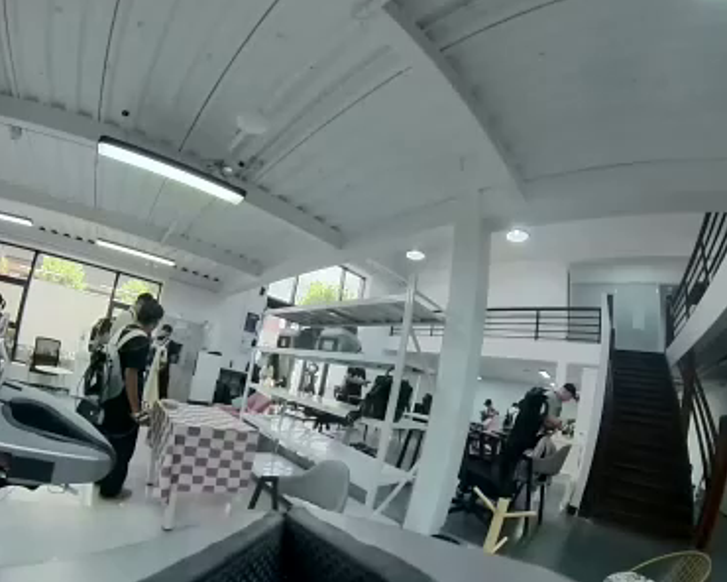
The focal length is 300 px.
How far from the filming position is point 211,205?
10.222ft

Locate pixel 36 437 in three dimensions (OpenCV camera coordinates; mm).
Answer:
(-219, 88, 108)

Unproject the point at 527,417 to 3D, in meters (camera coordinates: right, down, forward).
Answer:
(1.289, 0.889, 2.078)

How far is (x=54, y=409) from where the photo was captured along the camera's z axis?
0.142m

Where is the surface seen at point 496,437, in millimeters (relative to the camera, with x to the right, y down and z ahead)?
(1254, 1246, 2459)

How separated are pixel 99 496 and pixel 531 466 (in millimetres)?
3508

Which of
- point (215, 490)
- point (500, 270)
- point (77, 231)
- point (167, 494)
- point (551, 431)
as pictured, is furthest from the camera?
point (500, 270)

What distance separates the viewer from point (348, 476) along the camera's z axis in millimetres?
1329

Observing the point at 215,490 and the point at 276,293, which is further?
the point at 276,293

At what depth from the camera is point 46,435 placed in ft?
0.382

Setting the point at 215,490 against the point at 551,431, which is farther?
the point at 551,431

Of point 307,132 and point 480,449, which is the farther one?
point 480,449

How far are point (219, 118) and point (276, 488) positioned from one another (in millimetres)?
2526

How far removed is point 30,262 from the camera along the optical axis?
3.371 metres

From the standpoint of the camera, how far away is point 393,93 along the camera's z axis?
1739 mm

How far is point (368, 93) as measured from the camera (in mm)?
1758

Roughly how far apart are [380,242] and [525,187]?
1.413 meters

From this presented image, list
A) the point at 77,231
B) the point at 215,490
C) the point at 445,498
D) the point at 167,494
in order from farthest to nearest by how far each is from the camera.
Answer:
1. the point at 77,231
2. the point at 445,498
3. the point at 215,490
4. the point at 167,494

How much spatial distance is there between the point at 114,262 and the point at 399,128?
207.57 inches

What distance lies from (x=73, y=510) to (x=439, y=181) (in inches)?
146.49

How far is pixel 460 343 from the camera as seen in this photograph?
2139 millimetres

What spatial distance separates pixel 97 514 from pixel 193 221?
3.400m

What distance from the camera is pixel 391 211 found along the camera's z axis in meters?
2.996
